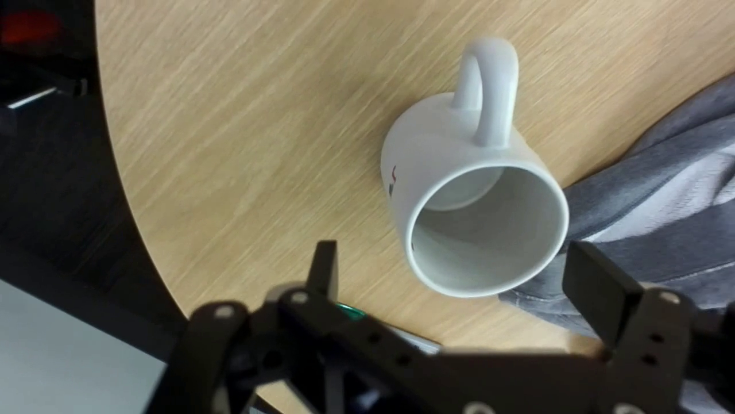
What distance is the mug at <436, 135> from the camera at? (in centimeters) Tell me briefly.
The depth of the mug at <436, 135> is 22.9 cm.

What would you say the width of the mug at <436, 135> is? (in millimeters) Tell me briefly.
The breadth of the mug at <436, 135> is about 80 mm.

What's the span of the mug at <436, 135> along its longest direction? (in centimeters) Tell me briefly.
From one end to the other, the mug at <436, 135> is roughly 13.1 cm.

